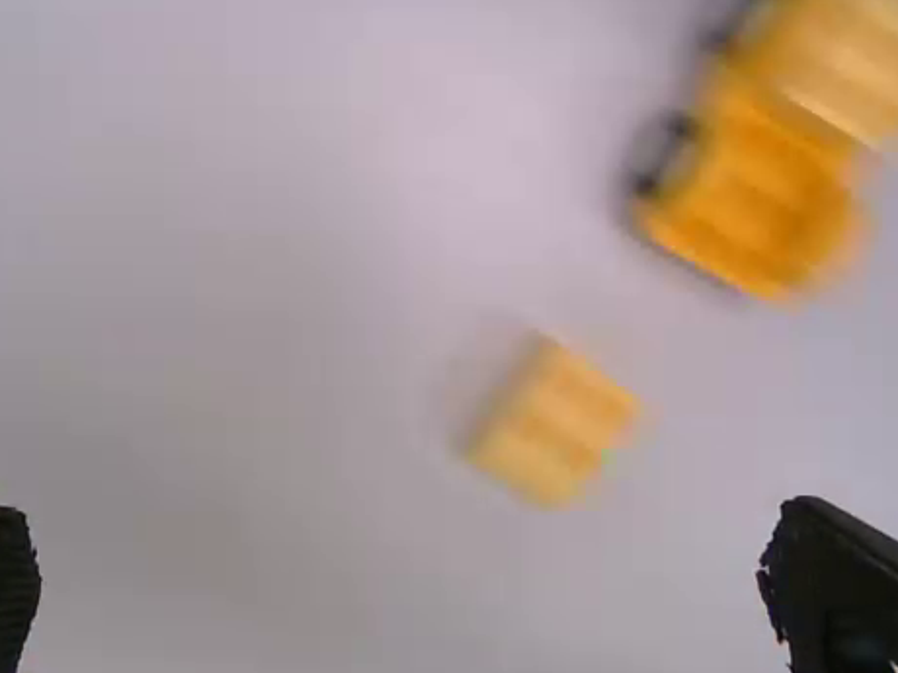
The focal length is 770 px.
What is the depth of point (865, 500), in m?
0.264
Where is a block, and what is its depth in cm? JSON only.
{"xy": [555, 422], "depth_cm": 22.9}
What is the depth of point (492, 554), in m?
0.250
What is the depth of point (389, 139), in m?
0.232
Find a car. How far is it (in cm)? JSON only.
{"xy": [803, 125], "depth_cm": 21.6}
